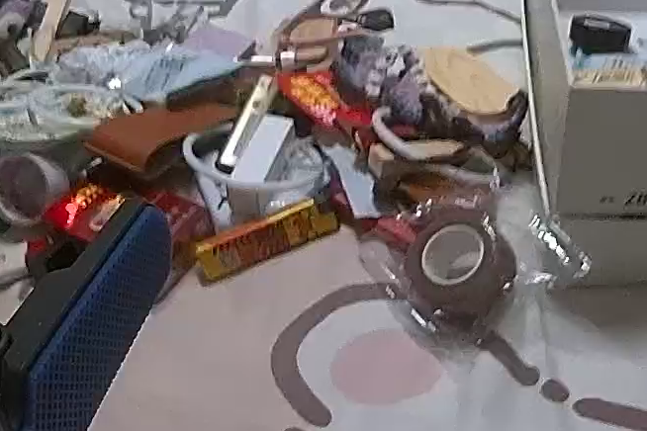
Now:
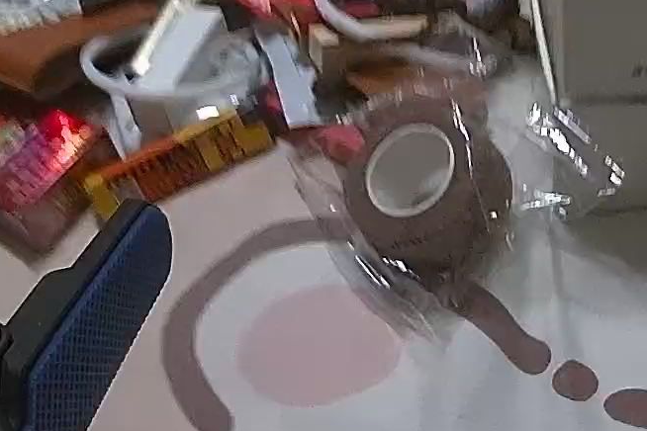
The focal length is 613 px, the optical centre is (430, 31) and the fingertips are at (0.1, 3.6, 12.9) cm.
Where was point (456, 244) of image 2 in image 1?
[482, 303]
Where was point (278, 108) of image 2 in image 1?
[346, 203]
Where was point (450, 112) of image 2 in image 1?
[481, 218]
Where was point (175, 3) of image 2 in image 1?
[251, 108]
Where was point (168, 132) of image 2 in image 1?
[259, 214]
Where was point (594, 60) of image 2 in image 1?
[578, 191]
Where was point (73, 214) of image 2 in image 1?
[182, 271]
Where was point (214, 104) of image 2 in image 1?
[294, 195]
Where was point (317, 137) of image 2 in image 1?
[378, 227]
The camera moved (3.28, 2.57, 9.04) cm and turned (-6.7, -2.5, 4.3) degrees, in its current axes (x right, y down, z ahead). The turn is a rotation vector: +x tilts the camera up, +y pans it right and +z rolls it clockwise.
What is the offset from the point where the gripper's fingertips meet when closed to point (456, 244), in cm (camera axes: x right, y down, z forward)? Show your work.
Same point in image 1: (482, 303)
Lens distortion: too large to triangulate
Depth ~ 15.8 cm
Right of the camera ~ 0.7 cm
Down from the camera ~ 5.8 cm
Offset = (right, down, depth) - fingertips = (0.7, 5.8, 15.8) - (0.1, 3.6, 12.9) = (0.6, 2.2, 2.9) cm
Is that point where the fingertips would close? no
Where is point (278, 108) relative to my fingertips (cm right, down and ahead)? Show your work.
Same point in image 1: (346, 203)
Lens distortion: small
Without the rotation = (346, 203) rotated by (6.7, 2.5, -4.3) degrees = (385, 132)
Shift in x = 385 - 278 = 107 px
Pixels from centre = 385 - 430 = -45 px
Depth = (focal length * move right - pixels from centre * move ahead) / shift = (613 * 3.28 - (-45) * 9.04) / 107 = (2010.64 - (-406.8)) / 107 = 2417.44 / 107 = 22.6 cm
Right of the camera ~ -5.8 cm
Down from the camera ~ 2.9 cm
Offset = (right, down, depth) - fingertips = (-5.8, 2.9, 22.6) - (0.1, 3.6, 12.9) = (-5.9, -0.7, 9.7) cm
Is that point where the fingertips would close? no
